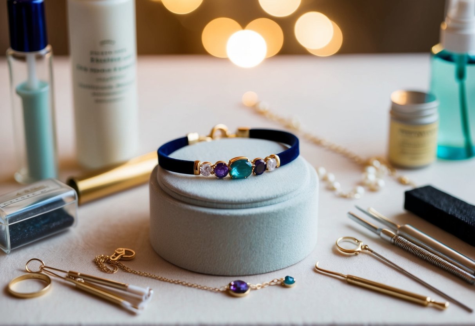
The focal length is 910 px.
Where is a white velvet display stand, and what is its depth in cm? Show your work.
Location: (233, 212)
Endpoints: (151, 215), (316, 209)
Span in pixels = sqrt((316 - 151)^2 + (215 - 209)^2) = 165 px
Physical span: about 7.1 cm
Depth = focal length * physical span / span in pixels = 910 * 7.1 / 165 = 39.2 cm
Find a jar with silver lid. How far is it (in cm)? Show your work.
Location: (412, 129)
Endpoints: (410, 167), (414, 91)
Span in pixels = sqrt((414 - 410)^2 + (167 - 91)^2) = 76 px
Physical span: about 4.1 cm
Depth = focal length * physical span / span in pixels = 910 * 4.1 / 76 = 49.1 cm
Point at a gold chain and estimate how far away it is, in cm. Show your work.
Location: (118, 265)
Endpoints: (94, 261), (280, 283)
Span in pixels = sqrt((280 - 94)^2 + (283 - 261)^2) = 187 px
Physical span: about 8.3 cm
Depth = focal length * physical span / span in pixels = 910 * 8.3 / 187 = 40.4 cm
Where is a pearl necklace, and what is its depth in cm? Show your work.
Location: (369, 165)
Endpoints: (242, 98), (414, 185)
Span in pixels = sqrt((414 - 242)^2 + (185 - 98)^2) = 193 px
Physical span: about 10.6 cm
Depth = focal length * physical span / span in pixels = 910 * 10.6 / 193 = 50.0 cm
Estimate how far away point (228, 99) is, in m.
0.597
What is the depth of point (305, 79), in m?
0.634
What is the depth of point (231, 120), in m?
0.562
